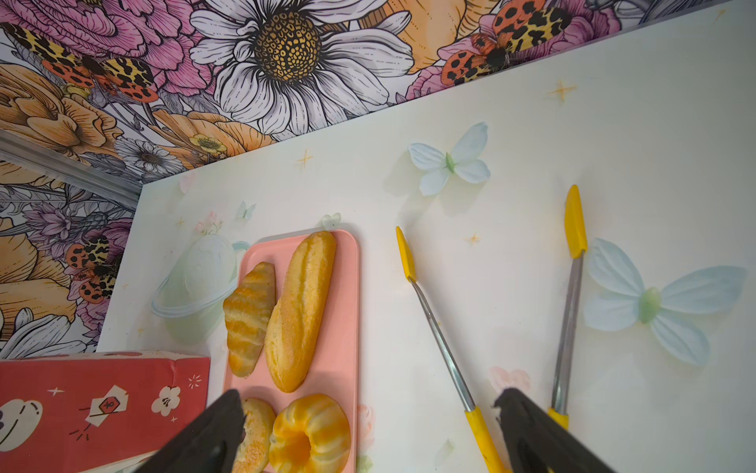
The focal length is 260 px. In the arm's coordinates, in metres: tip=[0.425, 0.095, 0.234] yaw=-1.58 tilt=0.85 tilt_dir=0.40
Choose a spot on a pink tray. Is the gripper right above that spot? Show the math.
Pink tray: at (332, 378)
Going straight down, the gripper lands at: (455, 357)
Error right in the image ≈ -0.155 m
Error up in the image ≈ -0.029 m
Image right, in the arm's axes = (cos(yaw), sin(yaw)) = (cos(-1.58), sin(-1.58)) = (-0.009, -1.000)
Image up, in the arm's axes = (-sin(yaw), cos(yaw)) = (1.000, -0.009)
Move = error right × image right + error up × image up = -0.155 × (-0.009, -1.000) + (-0.029) × (1.000, -0.009) = (-0.028, 0.155) m
New position = tip + move = (0.425, 0.095) + (-0.028, 0.155) = (0.397, 0.250) m
Distance to move = √((-0.028)² + 0.155²) = 0.158 m
Lined up (within 0.02 m)? 0.158 ≥ 0.02, so no
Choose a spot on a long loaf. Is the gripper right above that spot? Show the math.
Long loaf: at (297, 311)
Going straight down, the gripper lands at: (455, 357)
Error right in the image ≈ -0.182 m
Error up in the image ≈ 0.046 m
Image right, in the arm's axes = (cos(yaw), sin(yaw)) = (cos(-1.58), sin(-1.58)) = (-0.009, -1.000)
Image up, in the arm's axes = (-sin(yaw), cos(yaw)) = (1.000, -0.009)
Move = error right × image right + error up × image up = -0.182 × (-0.009, -1.000) + 0.046 × (1.000, -0.009) = (0.048, 0.182) m
New position = tip + move = (0.425, 0.095) + (0.048, 0.182) = (0.473, 0.277) m
Distance to move = √(0.048² + 0.182²) = 0.188 m
Lined up (within 0.02 m)? 0.188 ≥ 0.02, so no
